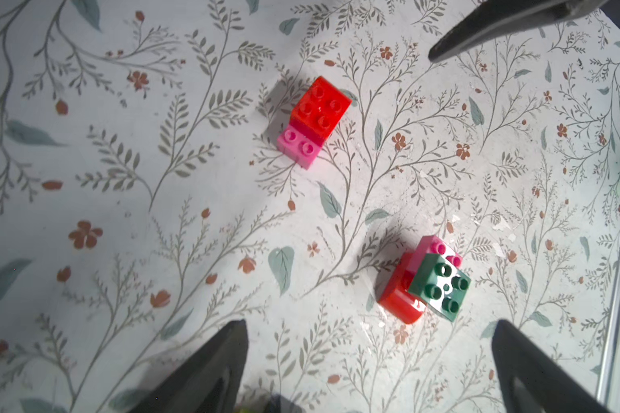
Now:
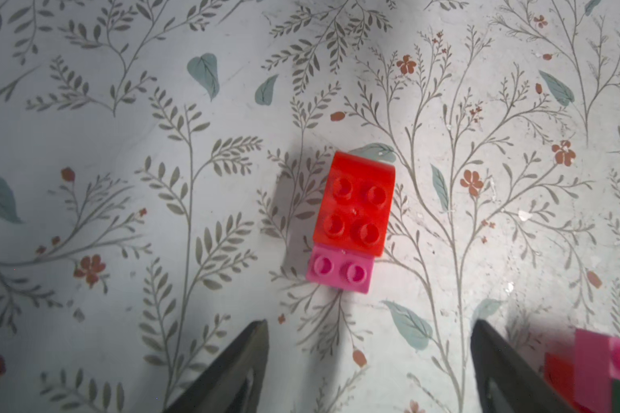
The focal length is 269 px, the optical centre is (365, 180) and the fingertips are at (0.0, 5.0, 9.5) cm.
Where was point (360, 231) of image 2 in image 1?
[319, 119]
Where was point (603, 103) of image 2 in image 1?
[500, 134]
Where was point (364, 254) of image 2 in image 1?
[317, 138]
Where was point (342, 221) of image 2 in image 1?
[310, 109]
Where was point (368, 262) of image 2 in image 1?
[317, 146]
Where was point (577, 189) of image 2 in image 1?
[462, 175]
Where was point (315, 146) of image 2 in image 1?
[308, 74]
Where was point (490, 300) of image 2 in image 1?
[382, 210]
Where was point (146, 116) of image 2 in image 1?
[203, 3]
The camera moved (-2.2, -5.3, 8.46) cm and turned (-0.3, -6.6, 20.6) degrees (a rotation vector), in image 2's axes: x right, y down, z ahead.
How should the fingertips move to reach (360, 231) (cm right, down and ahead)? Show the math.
Match in image 1: (319, 119)
Lens distortion: small, but non-square pixels can throw off triangulation
Estimated depth: about 12.1 cm
Right of the camera = (x - centre x) * depth / focal length = (360 - 365) * 12.1 / 269 = -0.2 cm
Down from the camera = (y - centre y) * depth / focal length = (231 - 180) * 12.1 / 269 = 2.3 cm
From the fingertips = (right, down, depth) - fingertips = (-0.2, 2.3, 12.1) - (0.0, 5.0, 9.5) = (-0.2, -2.7, 2.6) cm
Between the fingers? no
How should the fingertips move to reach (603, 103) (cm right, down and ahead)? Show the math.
Match in image 1: (500, 134)
Lens distortion: small
With the camera's turn undone = (500, 134) rotated by (0.3, 6.6, -20.6) degrees = (513, 76)
Shift in x = 513 - 603 = -90 px
Pixels from centre = 513 - 365 = 148 px
Depth = (focal length * move right - pixels from centre * move ahead) / shift = (269 * (-2.2) - 148 * 8.46) / (-90) = (-591.8 - 1252.08) / (-90) = -1843.88 / (-90) = 20.5 cm
Right of the camera: about 18.2 cm
Down from the camera: about -5.5 cm
From the fingertips = (right, down, depth) - fingertips = (18.2, -5.5, 20.5) - (0.0, 5.0, 9.5) = (18.2, -10.5, 11.0) cm
Between the fingers? no
